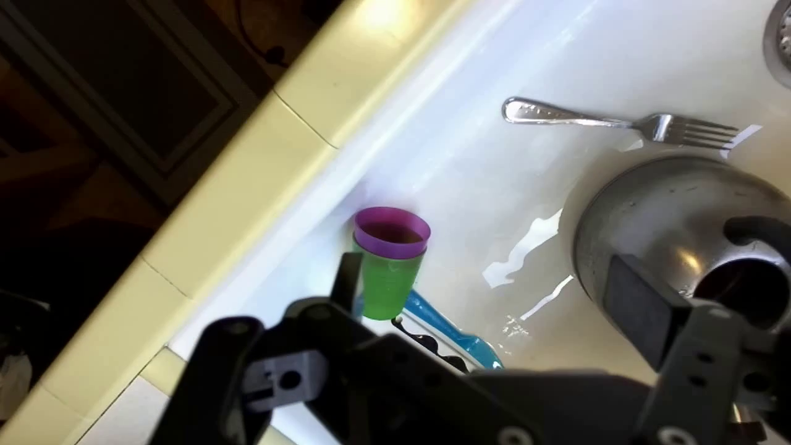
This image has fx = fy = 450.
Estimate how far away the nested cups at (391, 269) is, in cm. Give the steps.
Real size ~ 11.6 cm
Endpoints: (391, 207), (391, 318)
Apparent size = 318 - 207 = 111 px
Distance from the camera = focal length * real size / apparent size = 450 * 11.6 / 111 = 47.0 cm
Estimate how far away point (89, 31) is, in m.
1.214
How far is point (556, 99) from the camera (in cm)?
43.8
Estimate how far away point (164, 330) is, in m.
0.349
